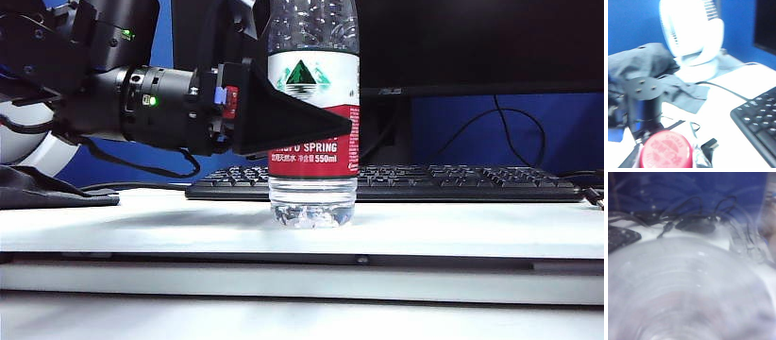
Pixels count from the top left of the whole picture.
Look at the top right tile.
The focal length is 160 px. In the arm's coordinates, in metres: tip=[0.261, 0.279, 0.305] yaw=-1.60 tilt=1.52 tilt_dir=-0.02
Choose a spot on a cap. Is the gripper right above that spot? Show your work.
Cap: pixel (665, 151)
Where the gripper would land: (667, 145)
Offset right in the picture ≈ 0.001 m
Offset up in the picture ≈ -0.007 m
Picture right, in the arm's axes = (cos(yaw), sin(yaw)) = (cos(-1.60), sin(-1.60)) = (-0.029, -1.000)
Picture up, in the arm's axes = (-sin(yaw), cos(yaw)) = (1.000, -0.029)
Move = offset right × picture right + offset up × picture up = 0.001 × (-0.029, -1.000) + (-0.007) × (1.000, -0.029) = (-0.007, -0.001) m
Target = tip + move = (0.261, 0.279) + (-0.007, -0.001) = (0.254, 0.278) m
Distance to move = √((-0.007)² + (-0.001)²) = 0.007 m
Lined up (within 0.02 m)? 0.007 < 0.02, so yes
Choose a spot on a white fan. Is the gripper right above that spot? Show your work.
White fan: pixel (690, 35)
Where the gripper would land: (667, 145)
Offset right in the picture ≈ 0.015 m
Offset up in the picture ≈ 0.432 m
Picture right, in the arm's axes = (cos(yaw), sin(yaw)) = (cos(-1.60), sin(-1.60)) = (-0.029, -1.000)
Picture up, in the arm's axes = (-sin(yaw), cos(yaw)) = (1.000, -0.029)
Move = offset right × picture right + offset up × picture up = 0.015 × (-0.029, -1.000) + 0.432 × (1.000, -0.029) = (0.432, -0.028) m
Target = tip + move = (0.261, 0.279) + (0.432, -0.028) = (0.693, 0.251) m
Distance to move = √(0.432² + (-0.028)²) = 0.433 m
Lined up (within 0.02 m)? 0.433 ≥ 0.02, so no
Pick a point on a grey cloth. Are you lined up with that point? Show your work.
Grey cloth: pixel (638, 62)
Where the gripper would land: (667, 145)
Offset right in the picture ≈ -0.147 m
Offset up in the picture ≈ 0.368 m
Picture right, in the arm's axes = (cos(yaw), sin(yaw)) = (cos(-1.60), sin(-1.60)) = (-0.029, -1.000)
Picture up, in the arm's axes = (-sin(yaw), cos(yaw)) = (1.000, -0.029)
Move = offset right × picture right + offset up × picture up = -0.147 × (-0.029, -1.000) + 0.368 × (1.000, -0.029) = (0.372, 0.136) m
Target = tip + move = (0.261, 0.279) + (0.372, 0.136) = (0.633, 0.415) m
Distance to move = √(0.372² + 0.136²) = 0.396 m
Lined up (within 0.02 m)? 0.396 ≥ 0.02, so no
